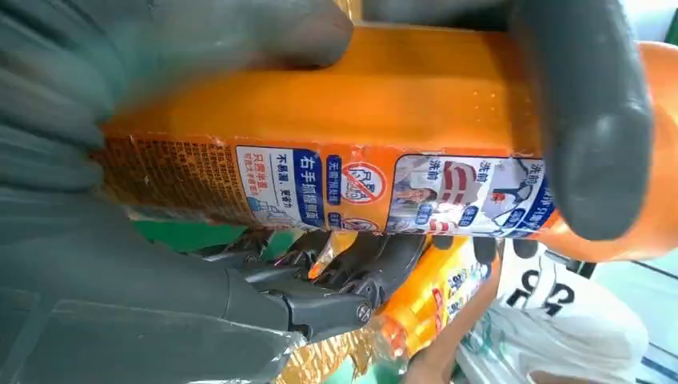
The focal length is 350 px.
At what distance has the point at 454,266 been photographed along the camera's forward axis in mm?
522

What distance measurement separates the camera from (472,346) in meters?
0.925

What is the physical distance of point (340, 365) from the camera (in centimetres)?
55.7

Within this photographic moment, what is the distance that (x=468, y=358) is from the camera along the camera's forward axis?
3.026ft

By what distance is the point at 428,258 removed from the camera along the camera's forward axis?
1.739ft
